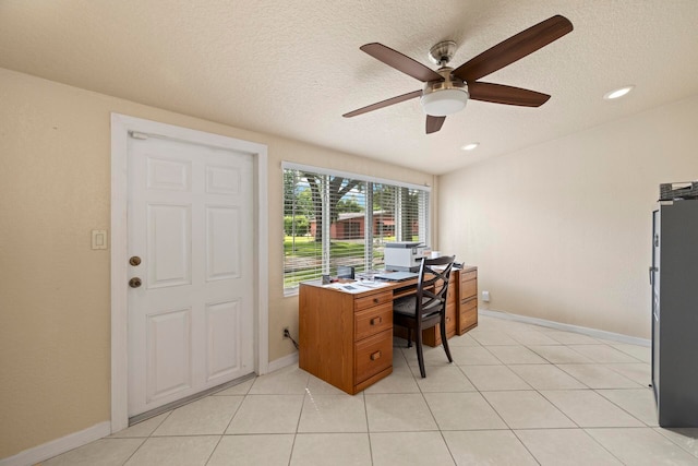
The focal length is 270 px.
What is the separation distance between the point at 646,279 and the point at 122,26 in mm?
4604

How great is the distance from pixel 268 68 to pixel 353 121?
0.93 m

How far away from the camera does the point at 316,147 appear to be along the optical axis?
282 cm

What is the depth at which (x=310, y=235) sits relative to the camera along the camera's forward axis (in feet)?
9.18

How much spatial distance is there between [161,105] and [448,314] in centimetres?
323

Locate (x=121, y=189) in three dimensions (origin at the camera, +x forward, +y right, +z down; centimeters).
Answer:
(174, -144, -28)

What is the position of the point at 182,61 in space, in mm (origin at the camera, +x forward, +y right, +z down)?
(1469, -888, -915)

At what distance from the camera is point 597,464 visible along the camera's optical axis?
144cm

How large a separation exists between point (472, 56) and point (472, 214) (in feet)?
9.29

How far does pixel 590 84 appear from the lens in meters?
2.14

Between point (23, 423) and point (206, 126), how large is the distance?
6.74ft

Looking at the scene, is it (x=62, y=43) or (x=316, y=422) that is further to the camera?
(x=316, y=422)

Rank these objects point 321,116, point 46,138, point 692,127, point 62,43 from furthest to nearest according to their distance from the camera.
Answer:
point 692,127 > point 321,116 > point 46,138 > point 62,43

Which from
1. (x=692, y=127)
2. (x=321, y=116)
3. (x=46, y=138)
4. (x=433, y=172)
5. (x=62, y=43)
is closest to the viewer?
(x=62, y=43)

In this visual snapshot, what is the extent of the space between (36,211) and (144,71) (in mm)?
965

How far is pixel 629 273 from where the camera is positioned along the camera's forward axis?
2.93 metres

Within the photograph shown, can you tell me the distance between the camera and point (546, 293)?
347cm

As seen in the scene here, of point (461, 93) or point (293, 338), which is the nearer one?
point (461, 93)

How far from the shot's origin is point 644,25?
62.0 inches

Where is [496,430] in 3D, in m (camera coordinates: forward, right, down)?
(1.71, 0.92, 1.22)

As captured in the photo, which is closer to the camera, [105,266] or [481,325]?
[105,266]

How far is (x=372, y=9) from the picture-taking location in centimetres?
128

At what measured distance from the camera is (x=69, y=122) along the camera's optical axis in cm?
159
